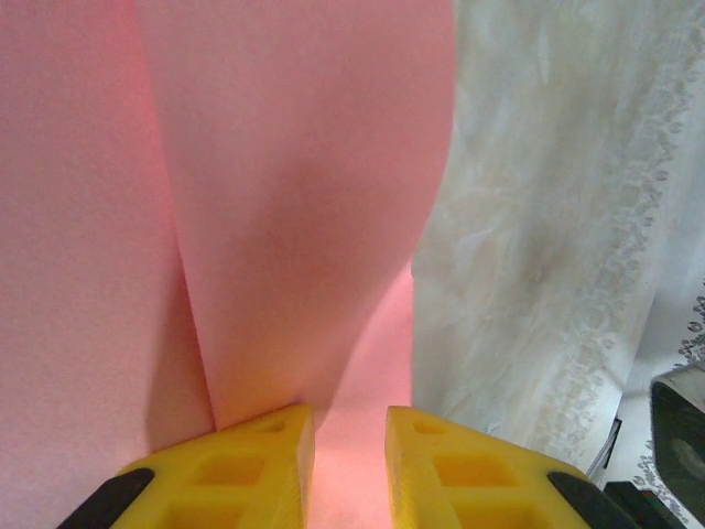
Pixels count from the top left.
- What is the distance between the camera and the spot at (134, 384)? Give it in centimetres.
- Approx. 6.4 centimetres
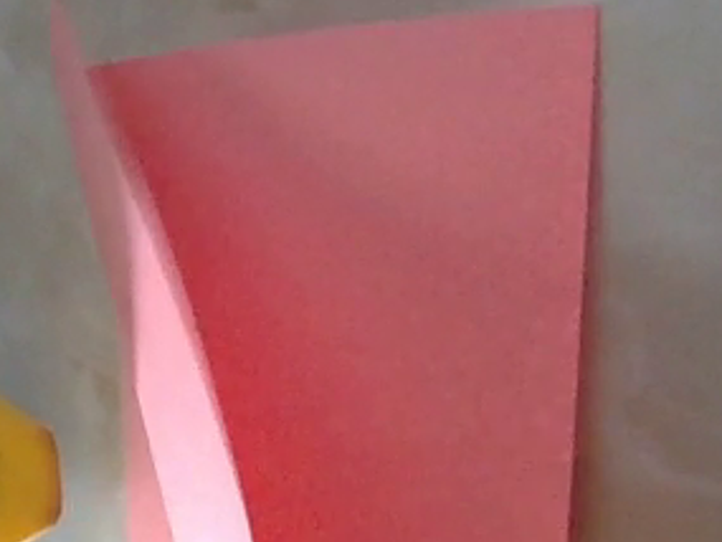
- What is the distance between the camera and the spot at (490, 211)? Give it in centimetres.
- Approx. 11.7 centimetres
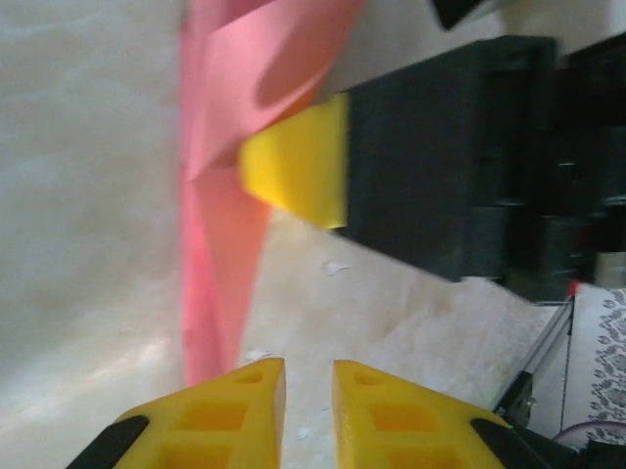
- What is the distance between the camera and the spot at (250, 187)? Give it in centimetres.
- Approx. 11.8 centimetres
